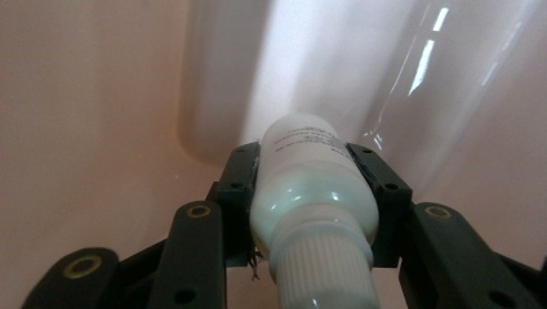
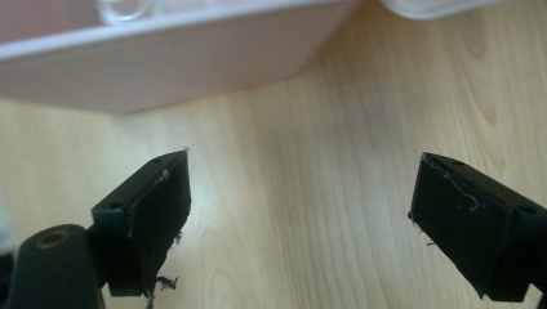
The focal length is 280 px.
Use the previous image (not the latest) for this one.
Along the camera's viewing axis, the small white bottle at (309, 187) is 69 millimetres out.
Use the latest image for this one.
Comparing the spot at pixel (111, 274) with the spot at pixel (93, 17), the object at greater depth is the spot at pixel (93, 17).
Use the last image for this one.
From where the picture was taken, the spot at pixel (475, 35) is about 206 millimetres away.
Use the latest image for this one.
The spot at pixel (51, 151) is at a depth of 183 millimetres.
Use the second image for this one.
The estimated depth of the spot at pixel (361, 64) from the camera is 199 millimetres.
